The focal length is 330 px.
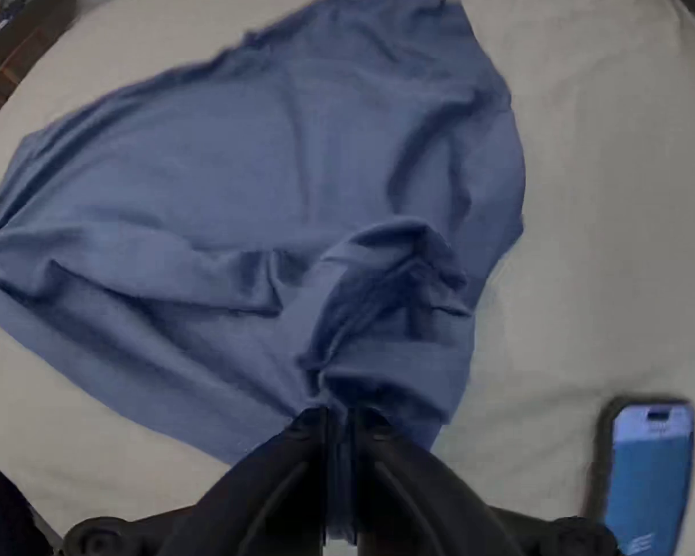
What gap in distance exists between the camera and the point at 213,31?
29.6 centimetres

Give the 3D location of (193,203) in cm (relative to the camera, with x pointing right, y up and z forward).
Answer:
(-10.0, 4.8, 19.4)

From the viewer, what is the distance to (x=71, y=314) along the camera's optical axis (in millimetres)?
179

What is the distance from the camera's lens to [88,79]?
339 mm

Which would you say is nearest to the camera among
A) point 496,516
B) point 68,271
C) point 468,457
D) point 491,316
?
point 496,516

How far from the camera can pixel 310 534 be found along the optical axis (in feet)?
0.23

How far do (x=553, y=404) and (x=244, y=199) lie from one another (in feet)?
0.67

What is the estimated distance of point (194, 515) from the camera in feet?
0.17

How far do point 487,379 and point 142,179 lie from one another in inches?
10.42

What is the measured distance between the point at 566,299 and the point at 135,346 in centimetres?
24.1

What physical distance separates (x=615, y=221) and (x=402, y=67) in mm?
180

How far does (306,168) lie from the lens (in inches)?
7.45

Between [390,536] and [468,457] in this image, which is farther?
[468,457]

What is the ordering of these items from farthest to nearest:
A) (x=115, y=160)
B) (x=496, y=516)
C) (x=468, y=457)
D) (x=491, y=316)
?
(x=115, y=160) → (x=491, y=316) → (x=468, y=457) → (x=496, y=516)

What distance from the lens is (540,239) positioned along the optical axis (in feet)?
0.51

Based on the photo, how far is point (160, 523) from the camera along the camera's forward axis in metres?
0.05

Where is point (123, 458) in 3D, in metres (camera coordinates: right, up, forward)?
(-0.142, -0.115, 0.155)

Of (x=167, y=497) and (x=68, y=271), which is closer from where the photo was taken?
(x=167, y=497)

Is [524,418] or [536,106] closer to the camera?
[524,418]

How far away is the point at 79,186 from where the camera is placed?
0.22 meters

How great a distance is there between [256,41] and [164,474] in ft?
1.19

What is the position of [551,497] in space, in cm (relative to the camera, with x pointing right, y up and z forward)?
(9.9, -10.5, 11.4)

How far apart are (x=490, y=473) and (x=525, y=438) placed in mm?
23
